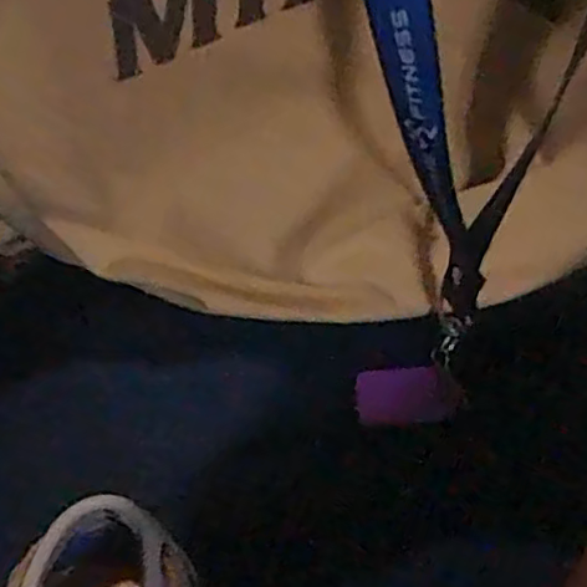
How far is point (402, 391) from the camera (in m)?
0.337
